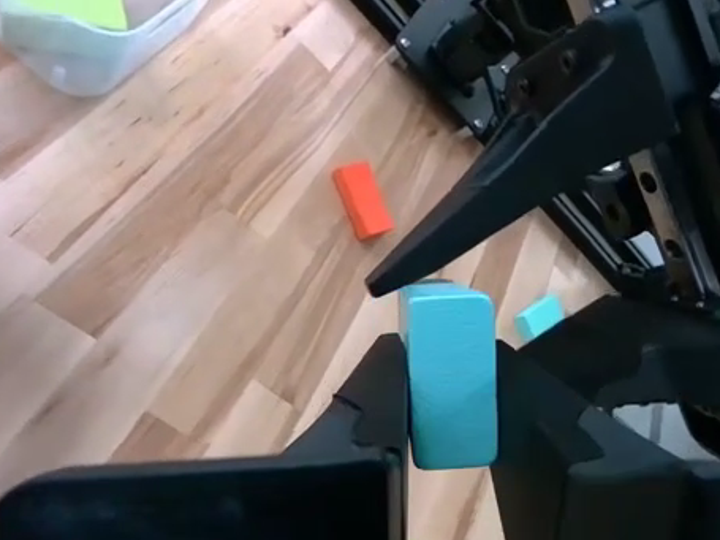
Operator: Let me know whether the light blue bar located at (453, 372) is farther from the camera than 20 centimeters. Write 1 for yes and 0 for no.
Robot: 0
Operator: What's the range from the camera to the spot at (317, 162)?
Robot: ~41.9 centimeters.
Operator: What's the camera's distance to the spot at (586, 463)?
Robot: ~5.9 centimeters.
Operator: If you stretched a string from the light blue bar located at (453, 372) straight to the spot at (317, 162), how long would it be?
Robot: ~35.1 centimeters.
